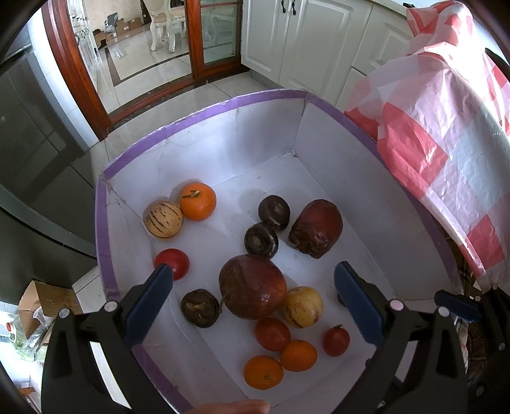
Find a stemmed small tomato and give the pixel. Write "N/A" for anything that's not in the picture. x=336, y=340
Give the pixel coordinates of a big dark-red round fruit. Write "N/A" for anything that's not in the picture. x=252, y=287
Find a yellowish fruit and give the pixel. Write "N/A" for anything that's not in the picture. x=302, y=306
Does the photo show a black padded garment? Nope
Locate a white box and estimate the distance from the camera (centimeters). Write "N/A" for anything that's not in the picture. x=204, y=150, 20.3 cm
